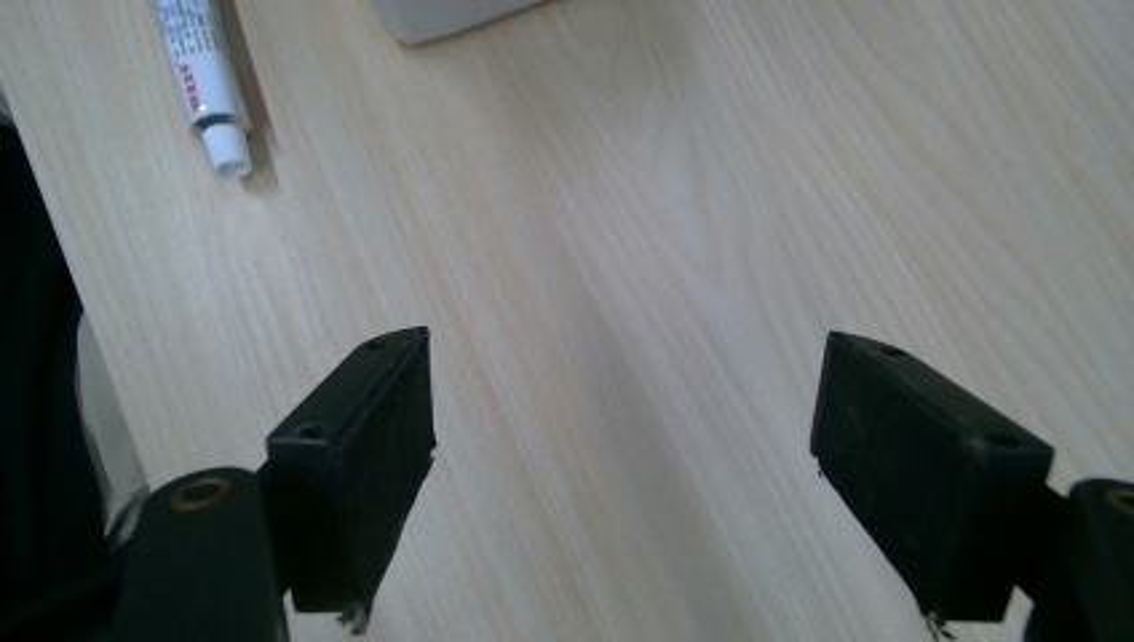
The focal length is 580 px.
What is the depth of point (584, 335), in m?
0.239
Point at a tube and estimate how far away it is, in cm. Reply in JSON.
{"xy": [209, 100], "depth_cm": 22.3}
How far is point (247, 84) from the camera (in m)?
0.246
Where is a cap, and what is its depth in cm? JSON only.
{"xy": [225, 143], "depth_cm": 22.4}
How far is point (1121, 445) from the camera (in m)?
0.248
